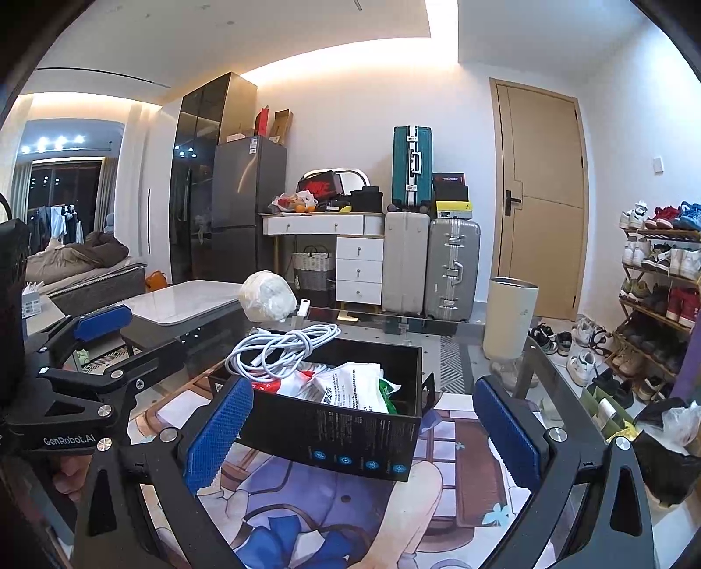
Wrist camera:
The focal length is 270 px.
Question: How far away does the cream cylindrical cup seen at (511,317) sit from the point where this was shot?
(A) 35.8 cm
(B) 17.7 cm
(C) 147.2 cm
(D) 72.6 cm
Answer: A

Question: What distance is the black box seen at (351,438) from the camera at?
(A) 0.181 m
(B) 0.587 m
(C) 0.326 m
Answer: A

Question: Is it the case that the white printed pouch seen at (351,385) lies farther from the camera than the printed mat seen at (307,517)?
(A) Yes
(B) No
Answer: A

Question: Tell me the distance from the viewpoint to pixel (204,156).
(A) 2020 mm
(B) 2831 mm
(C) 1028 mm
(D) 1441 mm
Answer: A

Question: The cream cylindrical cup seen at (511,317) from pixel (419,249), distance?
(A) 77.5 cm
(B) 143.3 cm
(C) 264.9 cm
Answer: B

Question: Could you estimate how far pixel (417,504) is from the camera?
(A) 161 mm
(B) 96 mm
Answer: A

